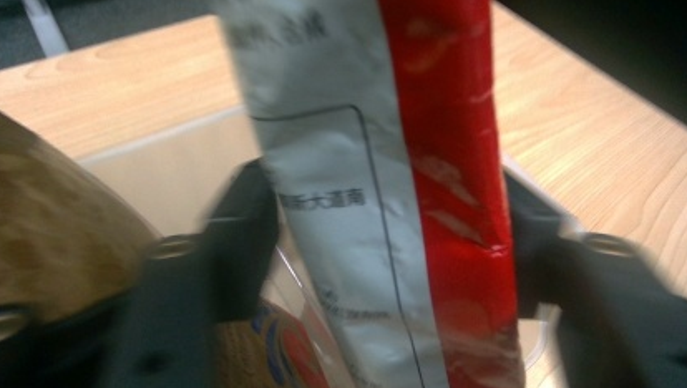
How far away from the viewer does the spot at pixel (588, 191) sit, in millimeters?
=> That's 271 millimeters.
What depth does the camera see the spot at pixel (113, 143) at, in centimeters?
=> The spot at pixel (113, 143) sits about 23.9 centimeters away.
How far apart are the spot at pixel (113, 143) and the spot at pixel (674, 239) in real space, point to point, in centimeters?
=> Straight line: 39.7 centimeters.
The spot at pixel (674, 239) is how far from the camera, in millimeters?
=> 256 millimeters or so.
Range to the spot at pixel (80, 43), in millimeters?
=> About 1173 millimeters from the camera.
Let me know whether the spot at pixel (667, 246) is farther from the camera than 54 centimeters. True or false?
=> False
